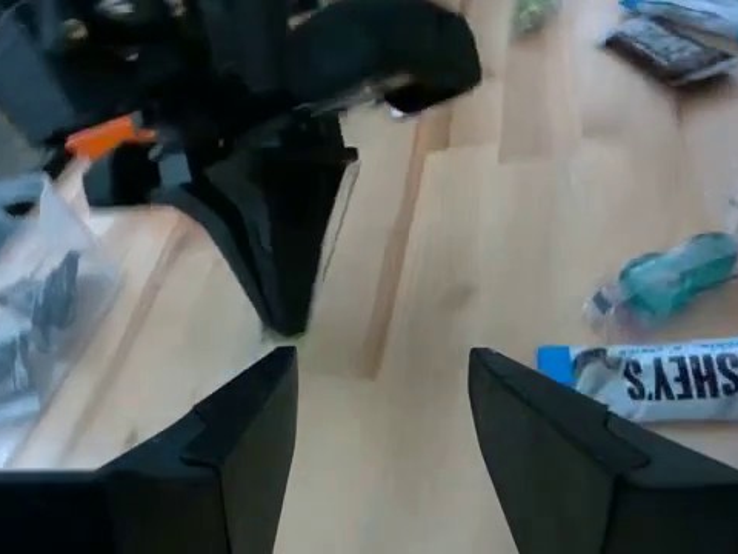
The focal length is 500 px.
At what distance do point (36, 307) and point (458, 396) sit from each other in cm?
25.9

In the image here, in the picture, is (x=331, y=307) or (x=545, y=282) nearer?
(x=545, y=282)

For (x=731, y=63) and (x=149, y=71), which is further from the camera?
(x=731, y=63)

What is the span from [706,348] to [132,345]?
0.280 m

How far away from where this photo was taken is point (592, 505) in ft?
0.214

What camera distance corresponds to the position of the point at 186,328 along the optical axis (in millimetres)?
283

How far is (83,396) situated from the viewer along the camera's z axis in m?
0.276

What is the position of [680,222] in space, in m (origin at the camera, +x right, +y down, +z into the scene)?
(0.133, -0.023, 0.219)

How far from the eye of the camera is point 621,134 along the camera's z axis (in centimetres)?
26.4

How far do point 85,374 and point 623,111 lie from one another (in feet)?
1.117

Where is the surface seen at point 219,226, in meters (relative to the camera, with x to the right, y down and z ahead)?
(-0.061, -0.020, 0.199)

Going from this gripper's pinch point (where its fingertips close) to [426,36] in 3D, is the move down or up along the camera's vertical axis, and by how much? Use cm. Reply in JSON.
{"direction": "up", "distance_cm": 8.7}

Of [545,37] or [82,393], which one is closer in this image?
[82,393]

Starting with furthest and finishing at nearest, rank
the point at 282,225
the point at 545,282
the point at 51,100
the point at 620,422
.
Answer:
1. the point at 545,282
2. the point at 282,225
3. the point at 51,100
4. the point at 620,422

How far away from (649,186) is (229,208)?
190 mm

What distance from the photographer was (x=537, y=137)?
0.933 feet

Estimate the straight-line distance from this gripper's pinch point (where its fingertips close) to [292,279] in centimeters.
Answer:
9.6

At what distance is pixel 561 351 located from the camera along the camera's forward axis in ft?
0.629

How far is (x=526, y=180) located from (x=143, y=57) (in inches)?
7.64

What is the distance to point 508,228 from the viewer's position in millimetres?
250

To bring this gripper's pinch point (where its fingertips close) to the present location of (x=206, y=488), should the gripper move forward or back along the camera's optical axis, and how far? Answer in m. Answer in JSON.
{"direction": "back", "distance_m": 0.057}

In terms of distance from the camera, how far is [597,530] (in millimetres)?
64

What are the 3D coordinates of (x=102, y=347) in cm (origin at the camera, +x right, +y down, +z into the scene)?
(-16.6, 4.4, 30.0)

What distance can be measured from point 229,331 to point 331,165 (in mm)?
119

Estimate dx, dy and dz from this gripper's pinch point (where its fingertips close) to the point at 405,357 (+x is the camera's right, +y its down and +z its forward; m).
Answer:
(0.012, 0.016, 0.112)

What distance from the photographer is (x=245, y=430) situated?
67mm

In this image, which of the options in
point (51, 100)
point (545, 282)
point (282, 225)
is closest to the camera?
point (51, 100)
